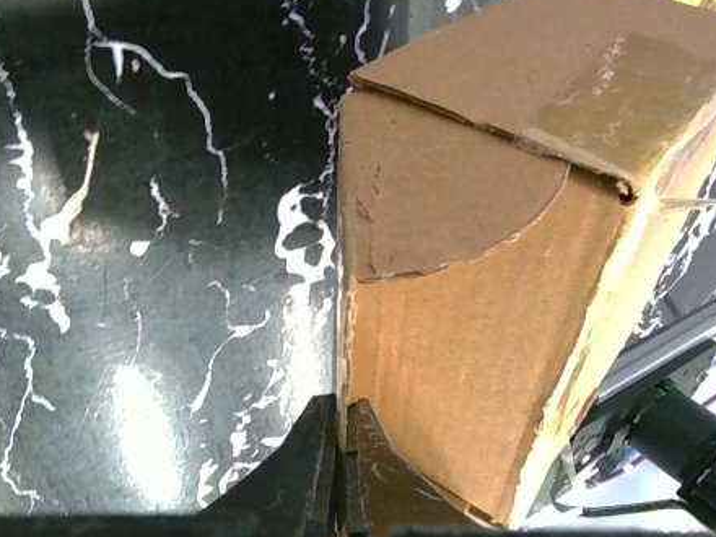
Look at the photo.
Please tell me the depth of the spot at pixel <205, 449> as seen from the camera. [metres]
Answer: The camera is 0.265 m from the spot at pixel <205, 449>.
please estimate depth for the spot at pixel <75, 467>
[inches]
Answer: Estimated at 9.0 in.
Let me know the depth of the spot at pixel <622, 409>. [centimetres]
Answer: Maybe 50.8 cm.
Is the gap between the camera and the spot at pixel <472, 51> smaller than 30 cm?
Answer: yes
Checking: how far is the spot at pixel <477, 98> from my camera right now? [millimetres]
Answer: That's 126 mm.
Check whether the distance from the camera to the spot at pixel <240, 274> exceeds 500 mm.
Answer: no
